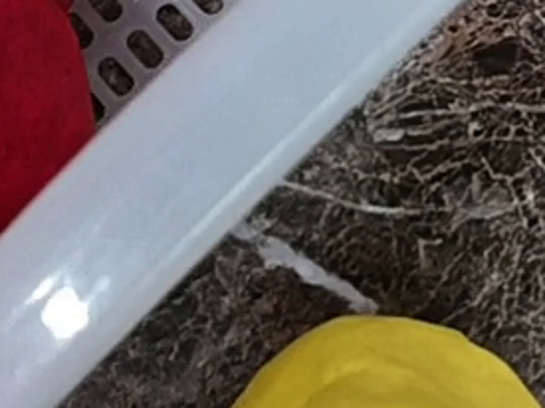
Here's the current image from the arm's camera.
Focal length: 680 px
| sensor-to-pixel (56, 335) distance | 0.054 metres |
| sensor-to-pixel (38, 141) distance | 0.107 metres |
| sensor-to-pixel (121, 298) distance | 0.054 metres |
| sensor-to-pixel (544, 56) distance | 0.158 metres |
